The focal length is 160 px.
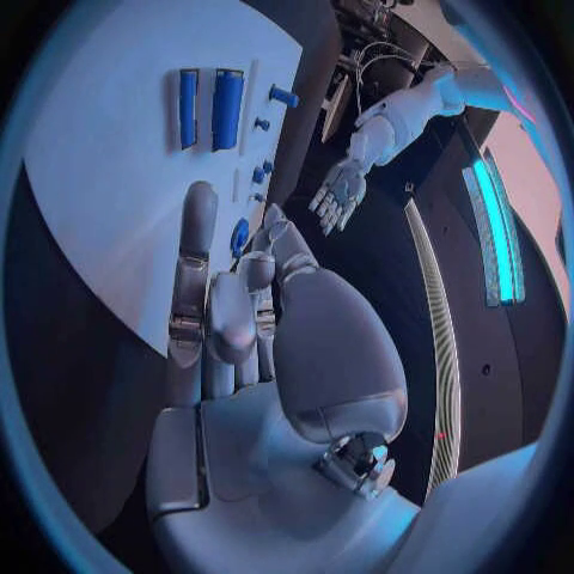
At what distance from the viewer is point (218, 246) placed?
0.911 feet

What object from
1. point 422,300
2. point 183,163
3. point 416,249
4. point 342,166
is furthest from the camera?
point 416,249

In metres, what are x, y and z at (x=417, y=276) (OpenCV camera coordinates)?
(1.866, -0.100, 1.760)

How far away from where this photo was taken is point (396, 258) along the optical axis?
5.680 ft

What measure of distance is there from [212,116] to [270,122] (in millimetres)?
166

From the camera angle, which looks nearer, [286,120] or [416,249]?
[286,120]

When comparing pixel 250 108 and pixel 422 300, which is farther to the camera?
pixel 422 300

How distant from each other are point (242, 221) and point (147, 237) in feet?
0.696

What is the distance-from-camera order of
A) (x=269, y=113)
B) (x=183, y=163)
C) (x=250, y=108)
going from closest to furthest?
(x=183, y=163), (x=250, y=108), (x=269, y=113)

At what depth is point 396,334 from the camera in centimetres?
122.8

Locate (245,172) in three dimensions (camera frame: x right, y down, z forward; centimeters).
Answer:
(-6.5, -15.6, 24.5)

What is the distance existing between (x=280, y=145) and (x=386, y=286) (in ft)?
5.263

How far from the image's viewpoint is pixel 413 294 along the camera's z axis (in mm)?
1551

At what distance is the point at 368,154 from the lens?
283 millimetres

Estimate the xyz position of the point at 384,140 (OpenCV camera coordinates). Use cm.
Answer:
(22.2, -25.6, 25.5)

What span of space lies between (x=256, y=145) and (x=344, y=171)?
0.767ft

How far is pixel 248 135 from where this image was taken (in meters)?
0.193

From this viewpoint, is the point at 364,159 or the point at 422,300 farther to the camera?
the point at 422,300

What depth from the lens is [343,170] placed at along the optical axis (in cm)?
34.6

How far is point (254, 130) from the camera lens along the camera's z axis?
0.200 metres

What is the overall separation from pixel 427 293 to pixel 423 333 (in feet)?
1.952

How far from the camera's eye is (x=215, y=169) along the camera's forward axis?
0.565 feet

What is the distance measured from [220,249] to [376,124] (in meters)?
0.400
